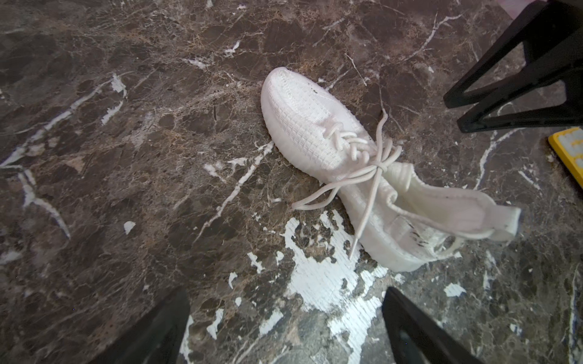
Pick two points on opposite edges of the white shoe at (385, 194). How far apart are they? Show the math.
True size ~ 21.6 cm
Opposite edges: (261, 102), (456, 248)
Apparent size = sqrt((456 - 261)**2 + (248 - 102)**2) = 244 px
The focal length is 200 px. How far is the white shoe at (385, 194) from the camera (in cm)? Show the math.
Depth = focal length * true size / apparent size = 200 * 21.6 / 244 = 17.7 cm
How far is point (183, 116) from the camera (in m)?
0.221
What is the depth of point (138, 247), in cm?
18.0
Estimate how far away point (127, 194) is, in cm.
19.0
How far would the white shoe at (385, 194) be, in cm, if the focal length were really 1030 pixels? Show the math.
Depth = focal length * true size / apparent size = 1030 * 21.6 / 244 = 91.2 cm
